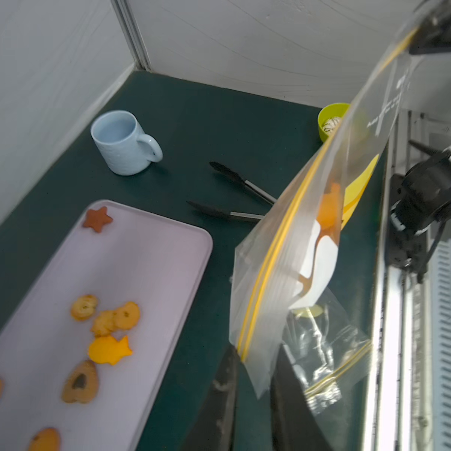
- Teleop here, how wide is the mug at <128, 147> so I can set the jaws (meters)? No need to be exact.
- 0.09 m
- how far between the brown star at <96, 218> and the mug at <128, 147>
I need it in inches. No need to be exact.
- 6 in
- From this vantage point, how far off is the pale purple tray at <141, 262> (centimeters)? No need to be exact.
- 46 cm
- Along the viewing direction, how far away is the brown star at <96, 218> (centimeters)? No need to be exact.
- 49 cm
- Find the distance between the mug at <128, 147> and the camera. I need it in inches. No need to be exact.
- 20 in
